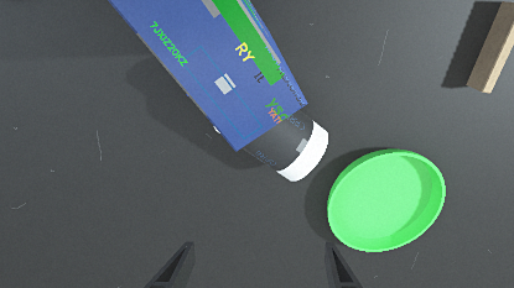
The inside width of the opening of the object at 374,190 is 103mm.
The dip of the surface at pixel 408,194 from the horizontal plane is 0 degrees.
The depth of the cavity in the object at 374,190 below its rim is 13mm.
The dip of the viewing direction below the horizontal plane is 66 degrees.
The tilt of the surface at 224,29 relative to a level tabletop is 0 degrees.
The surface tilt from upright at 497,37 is 0 degrees.
